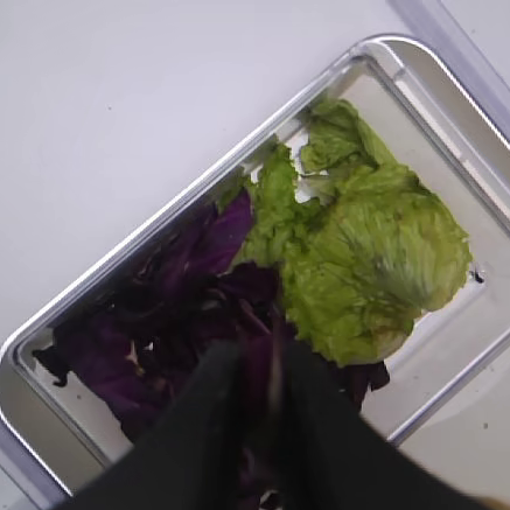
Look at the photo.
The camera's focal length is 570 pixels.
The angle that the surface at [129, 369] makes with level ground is 33°.
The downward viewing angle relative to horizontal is 86°.
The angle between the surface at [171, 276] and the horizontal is 3°.
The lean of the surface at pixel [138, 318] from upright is 69°.
